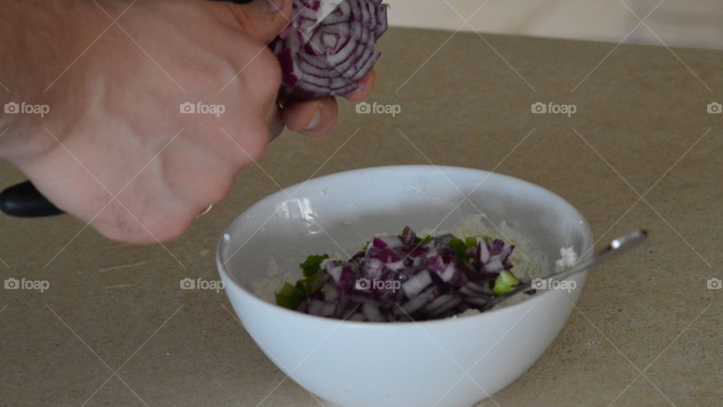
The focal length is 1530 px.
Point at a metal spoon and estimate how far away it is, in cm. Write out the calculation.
Location: (581, 266)
Endpoints: (479, 308), (647, 233)
Apparent size = √((647 - 479)² + (308 - 233)²) = 184 px
True size ≈ 7.1 cm
Depth = focal length · true size / apparent size = 1530 · 7.1 / 184 = 59.0 cm
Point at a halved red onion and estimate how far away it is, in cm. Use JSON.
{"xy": [330, 37], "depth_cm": 70.8}
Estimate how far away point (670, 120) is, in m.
0.879
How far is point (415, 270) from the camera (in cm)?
63.9
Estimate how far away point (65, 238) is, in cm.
78.3
